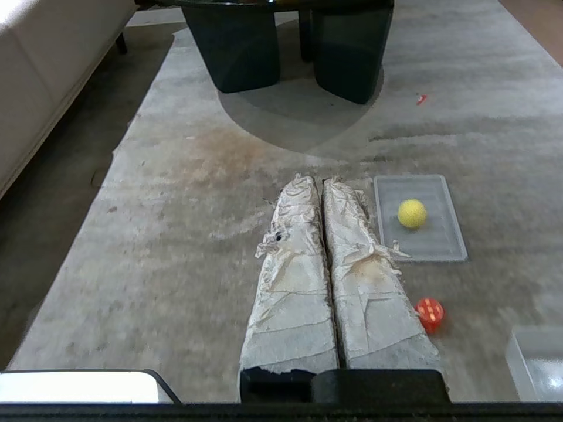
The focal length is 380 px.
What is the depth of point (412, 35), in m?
1.565
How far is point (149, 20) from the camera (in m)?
1.924
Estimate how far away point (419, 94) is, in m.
1.273
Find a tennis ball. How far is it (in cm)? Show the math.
Location: (411, 214)
Opposite edges: (409, 228), (414, 198)
Apparent span = √((414 - 409)² + (228 - 198)²) = 30 px
True span ≈ 7.1 cm
Depth = focal length · true span / apparent span = 380 · 7.1 / 30 = 89.9 cm
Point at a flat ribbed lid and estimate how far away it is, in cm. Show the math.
Location: (440, 247)
Opposite edges: (377, 224), (455, 214)
Apparent span = √((455 - 377)² + (224 - 214)²) = 79 px
True span ≈ 19.0 cm
Depth = focal length · true span / apparent span = 380 · 19.0 / 79 = 91.4 cm
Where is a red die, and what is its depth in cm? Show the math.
Location: (429, 312)
Opposite edges: (422, 298), (438, 327)
Apparent span = √((438 - 422)² + (327 - 298)²) = 33 px
True span ≈ 5.9 cm
Depth = focal length · true span / apparent span = 380 · 5.9 / 33 = 67.9 cm
